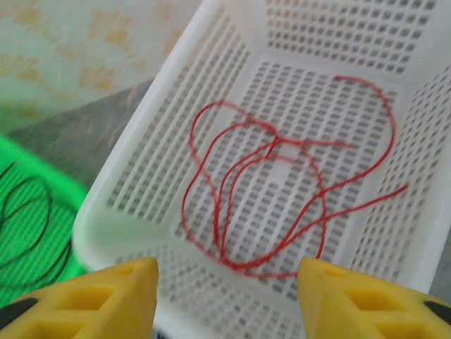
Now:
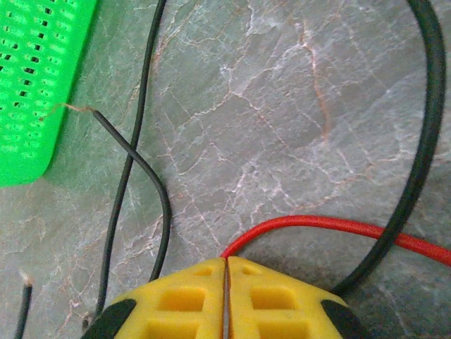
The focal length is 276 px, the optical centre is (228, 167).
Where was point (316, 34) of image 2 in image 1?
out of view
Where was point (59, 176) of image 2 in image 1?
out of view
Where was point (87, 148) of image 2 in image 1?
out of view
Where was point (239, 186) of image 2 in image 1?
out of view
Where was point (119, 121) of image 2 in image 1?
out of view
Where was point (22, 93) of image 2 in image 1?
out of view
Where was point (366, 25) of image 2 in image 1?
out of view
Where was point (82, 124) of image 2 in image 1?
out of view
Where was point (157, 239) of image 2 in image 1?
out of view
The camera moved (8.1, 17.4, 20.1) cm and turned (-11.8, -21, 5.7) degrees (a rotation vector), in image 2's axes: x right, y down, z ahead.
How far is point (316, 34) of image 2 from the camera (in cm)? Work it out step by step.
Match in image 1: out of view, so can't triangulate
Depth by eye ≈ 8.9 cm
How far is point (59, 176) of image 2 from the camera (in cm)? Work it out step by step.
Match in image 1: out of view, so can't triangulate
Depth by eye ≈ 19.9 cm
